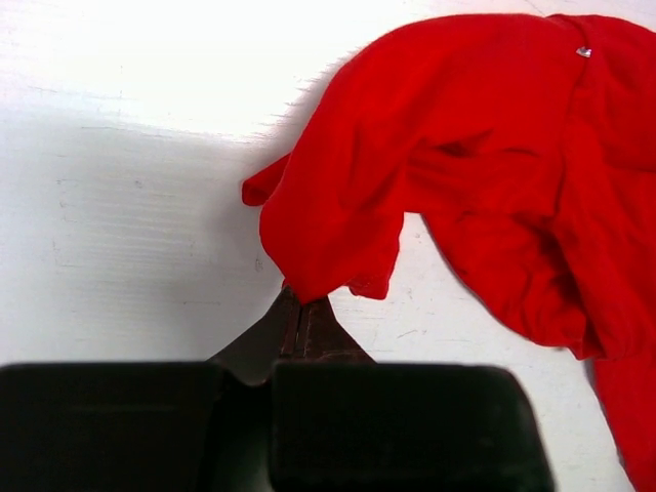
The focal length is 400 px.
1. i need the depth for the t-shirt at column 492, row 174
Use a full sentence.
Seen from the camera, the t-shirt at column 492, row 174 lies at a depth of 18.1 centimeters.
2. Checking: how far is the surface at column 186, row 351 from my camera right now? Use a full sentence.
The surface at column 186, row 351 has a depth from the camera of 19.0 centimeters.
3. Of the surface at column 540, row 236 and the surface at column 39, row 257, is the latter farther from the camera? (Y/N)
N.
